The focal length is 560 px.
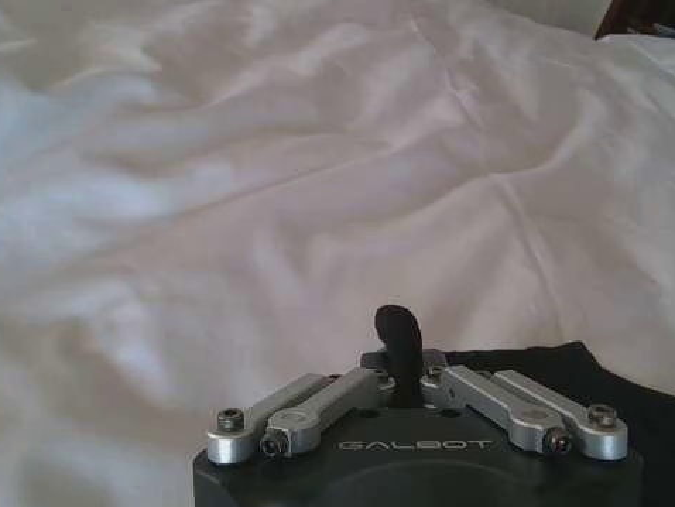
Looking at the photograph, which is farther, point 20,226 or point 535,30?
point 535,30

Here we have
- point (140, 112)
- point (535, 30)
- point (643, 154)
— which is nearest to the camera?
point (140, 112)

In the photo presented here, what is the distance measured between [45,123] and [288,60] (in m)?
0.260

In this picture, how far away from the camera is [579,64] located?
33.85 inches

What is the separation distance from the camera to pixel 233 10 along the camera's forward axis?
60.6 centimetres

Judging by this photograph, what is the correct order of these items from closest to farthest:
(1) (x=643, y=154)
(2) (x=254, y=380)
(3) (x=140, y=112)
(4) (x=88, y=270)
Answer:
1. (2) (x=254, y=380)
2. (4) (x=88, y=270)
3. (3) (x=140, y=112)
4. (1) (x=643, y=154)

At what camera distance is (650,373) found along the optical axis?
0.896 feet

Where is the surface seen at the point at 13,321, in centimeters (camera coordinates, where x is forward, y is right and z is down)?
(23.4, -13.2, 2.8)

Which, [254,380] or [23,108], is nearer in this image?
[254,380]

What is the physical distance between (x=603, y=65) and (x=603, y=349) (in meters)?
0.852

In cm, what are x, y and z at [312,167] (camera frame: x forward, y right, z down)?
(35.7, -1.5, -5.5)

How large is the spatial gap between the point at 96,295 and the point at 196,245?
0.054 metres

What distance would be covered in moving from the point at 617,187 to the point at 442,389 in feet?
1.225

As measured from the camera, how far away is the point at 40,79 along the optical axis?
0.322 m

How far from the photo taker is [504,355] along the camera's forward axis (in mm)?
256

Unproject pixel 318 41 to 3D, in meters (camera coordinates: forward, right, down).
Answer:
(0.578, -0.020, -0.222)

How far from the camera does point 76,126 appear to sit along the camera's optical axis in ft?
1.045

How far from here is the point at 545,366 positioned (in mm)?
251

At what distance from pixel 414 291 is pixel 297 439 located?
0.158 metres

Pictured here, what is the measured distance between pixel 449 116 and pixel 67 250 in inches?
13.26

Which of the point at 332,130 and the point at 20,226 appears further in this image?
the point at 332,130

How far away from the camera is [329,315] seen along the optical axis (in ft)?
0.882

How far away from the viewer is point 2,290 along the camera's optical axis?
249mm
